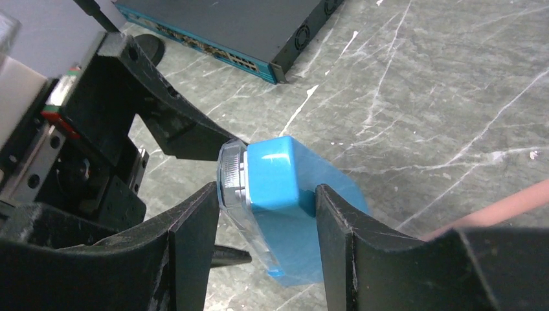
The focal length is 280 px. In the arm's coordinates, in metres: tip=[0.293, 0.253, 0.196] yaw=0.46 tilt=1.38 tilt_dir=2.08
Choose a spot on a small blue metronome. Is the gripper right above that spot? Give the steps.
Small blue metronome: pixel (288, 220)
Spot straight below the gripper: (268, 189)
Offset right in the image ≈ 0.009 m
Offset up in the image ≈ -0.017 m
Image right, in the arm's axes = (cos(yaw), sin(yaw)) = (cos(0.46), sin(0.46)) = (0.896, 0.444)
Image up, in the arm's axes = (-sin(yaw), cos(yaw)) = (-0.444, 0.896)
Move = offset right · image right + offset up · image up = 0.009 · (0.896, 0.444) + (-0.017) · (-0.444, 0.896) = (0.016, -0.011) m
New position = tip + move = (0.293, 0.253) + (0.016, -0.011) = (0.309, 0.242) m
Distance to move = √(0.016² + (-0.011)²) = 0.019 m
Lined up (within 0.02 m)? 0.019 < 0.02, so yes
